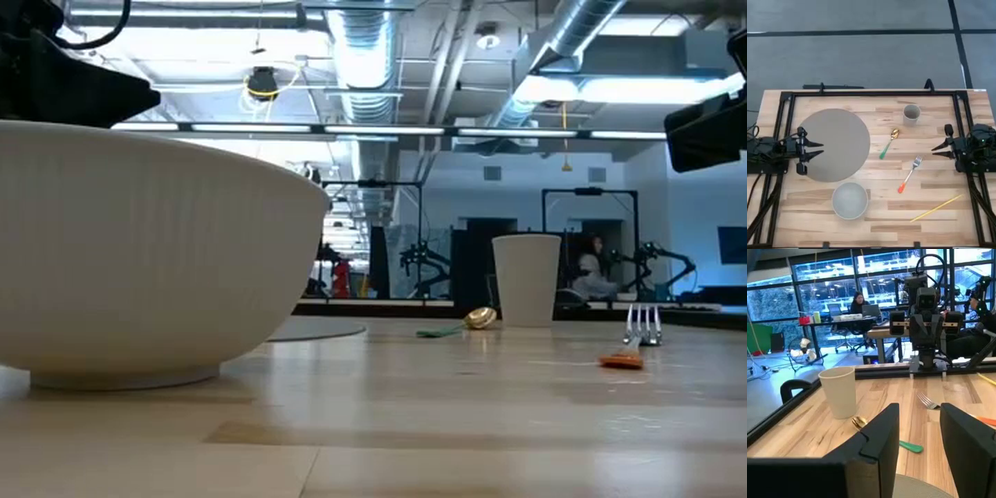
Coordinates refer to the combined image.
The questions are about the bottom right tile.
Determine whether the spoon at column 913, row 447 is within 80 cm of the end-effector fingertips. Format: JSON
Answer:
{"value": true}
